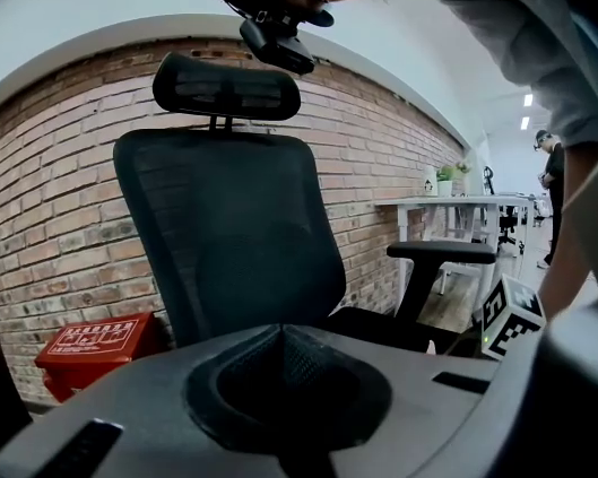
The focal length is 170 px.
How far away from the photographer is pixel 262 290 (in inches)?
15.20

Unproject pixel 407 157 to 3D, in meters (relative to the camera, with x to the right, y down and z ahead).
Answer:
(0.707, -0.521, 0.961)

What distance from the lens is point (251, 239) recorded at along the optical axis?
38.9 cm

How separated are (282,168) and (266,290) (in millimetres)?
343

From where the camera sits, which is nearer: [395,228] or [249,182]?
[249,182]

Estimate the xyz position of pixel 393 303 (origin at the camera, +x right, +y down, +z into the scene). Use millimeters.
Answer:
(623, 411, 1006)

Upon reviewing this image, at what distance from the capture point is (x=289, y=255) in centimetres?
43.6

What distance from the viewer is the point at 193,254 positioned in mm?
317

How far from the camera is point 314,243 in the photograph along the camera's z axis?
48.2 cm

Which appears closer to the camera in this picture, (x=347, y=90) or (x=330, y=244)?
(x=330, y=244)

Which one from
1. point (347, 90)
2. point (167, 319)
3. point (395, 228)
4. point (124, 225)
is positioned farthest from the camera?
point (395, 228)

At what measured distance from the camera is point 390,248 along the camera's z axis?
40.1cm

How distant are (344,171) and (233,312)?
688 millimetres

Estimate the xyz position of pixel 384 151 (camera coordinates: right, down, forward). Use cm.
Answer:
(48.2, -47.8, 84.8)

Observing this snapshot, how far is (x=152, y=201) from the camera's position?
0.908 feet

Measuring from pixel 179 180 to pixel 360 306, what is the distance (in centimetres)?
92.9

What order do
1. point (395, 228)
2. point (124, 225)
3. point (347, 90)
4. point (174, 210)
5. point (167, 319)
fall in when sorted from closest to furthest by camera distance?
point (174, 210) → point (124, 225) → point (167, 319) → point (347, 90) → point (395, 228)

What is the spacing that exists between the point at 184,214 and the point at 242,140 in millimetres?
264

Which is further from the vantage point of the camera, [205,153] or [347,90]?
[347,90]

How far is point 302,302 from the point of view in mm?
449

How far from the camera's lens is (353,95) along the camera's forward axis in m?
0.718

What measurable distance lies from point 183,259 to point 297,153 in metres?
0.448

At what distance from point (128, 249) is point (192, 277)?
1.024ft
